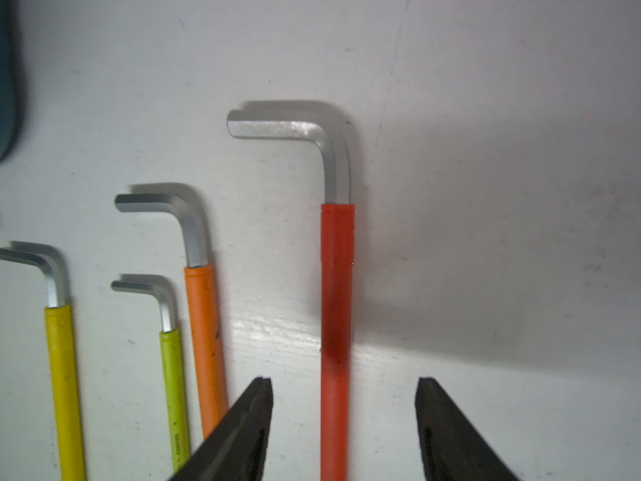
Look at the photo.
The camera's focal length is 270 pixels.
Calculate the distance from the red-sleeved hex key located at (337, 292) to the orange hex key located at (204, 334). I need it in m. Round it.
~0.07 m
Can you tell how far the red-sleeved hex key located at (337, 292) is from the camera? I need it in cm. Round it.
About 11 cm.
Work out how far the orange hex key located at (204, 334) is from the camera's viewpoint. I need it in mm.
Close to 130 mm.
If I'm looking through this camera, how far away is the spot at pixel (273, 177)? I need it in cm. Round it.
12 cm.
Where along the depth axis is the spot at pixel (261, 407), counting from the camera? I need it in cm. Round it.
Around 9 cm.
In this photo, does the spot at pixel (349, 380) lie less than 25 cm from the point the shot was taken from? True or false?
true
